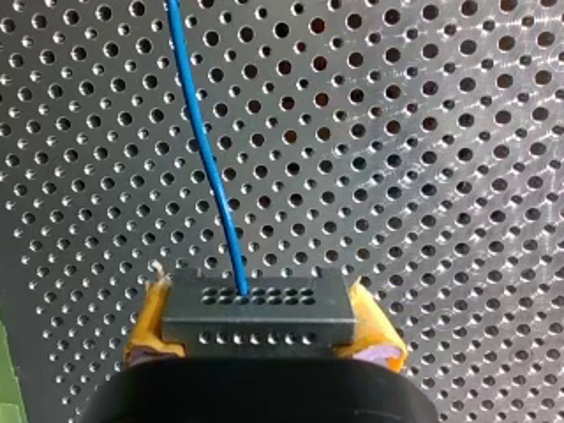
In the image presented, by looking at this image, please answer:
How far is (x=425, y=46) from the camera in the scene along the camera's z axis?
0.303 meters

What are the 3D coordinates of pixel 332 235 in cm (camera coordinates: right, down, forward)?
(3.2, 1.5, 34.2)

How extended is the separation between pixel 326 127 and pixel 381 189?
5.1 centimetres

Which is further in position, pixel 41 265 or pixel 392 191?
pixel 41 265

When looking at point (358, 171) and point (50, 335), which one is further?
point (50, 335)

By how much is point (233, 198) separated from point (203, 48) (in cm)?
9.2

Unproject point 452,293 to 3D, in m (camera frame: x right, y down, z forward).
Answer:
(0.110, 0.053, 0.351)

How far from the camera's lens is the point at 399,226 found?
33.9 cm

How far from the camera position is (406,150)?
32.1 cm

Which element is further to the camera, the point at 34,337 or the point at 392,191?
the point at 34,337

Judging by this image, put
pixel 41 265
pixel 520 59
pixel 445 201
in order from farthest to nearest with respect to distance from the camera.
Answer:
pixel 41 265, pixel 445 201, pixel 520 59

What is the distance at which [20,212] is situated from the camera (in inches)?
13.70

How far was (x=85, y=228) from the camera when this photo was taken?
1.145ft

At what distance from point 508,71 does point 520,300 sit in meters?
0.147

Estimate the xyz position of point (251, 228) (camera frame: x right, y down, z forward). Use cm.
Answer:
(-2.0, 1.1, 34.3)

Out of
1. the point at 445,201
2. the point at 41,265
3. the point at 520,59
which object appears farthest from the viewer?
the point at 41,265

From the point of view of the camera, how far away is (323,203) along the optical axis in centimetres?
33.5

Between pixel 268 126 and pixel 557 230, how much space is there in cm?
18.6

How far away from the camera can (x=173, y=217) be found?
34.3 cm

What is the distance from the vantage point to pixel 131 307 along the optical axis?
0.368 metres

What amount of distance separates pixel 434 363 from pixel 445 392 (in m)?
0.029

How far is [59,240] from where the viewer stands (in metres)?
0.354

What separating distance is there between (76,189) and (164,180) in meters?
0.059
